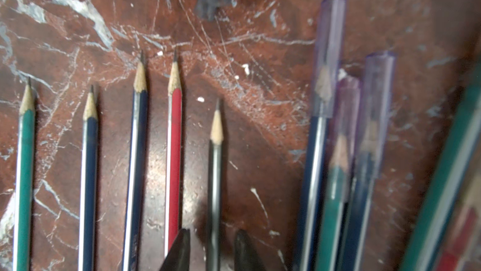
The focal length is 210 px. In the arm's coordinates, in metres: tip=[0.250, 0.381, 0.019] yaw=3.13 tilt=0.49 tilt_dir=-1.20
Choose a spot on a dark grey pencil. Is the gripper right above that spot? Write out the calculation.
Dark grey pencil: at (214, 182)
Where the gripper would land: (215, 231)
Offset right in the image: about 0.000 m
Offset up in the image: about 0.022 m
Image right, in the arm's axes = (cos(yaw), sin(yaw)) = (cos(3.13), sin(3.13)) = (-1.000, 0.012)
Image up, in the arm's axes = (-sin(yaw), cos(yaw)) = (-0.012, -1.000)
Move = offset right * image right + offset up * image up = 0.000 * (-1.000, 0.012) + 0.022 * (-0.012, -1.000) = (0.000, -0.022) m
New position = tip + move = (0.250, 0.381) + (0.000, -0.022) = (0.250, 0.359) m
Length of the move = sqrt(0.000^2 + (-0.022)^2) = 0.022 m
Lined up (within 0.02 m)? 0.022 >= 0.02, so no
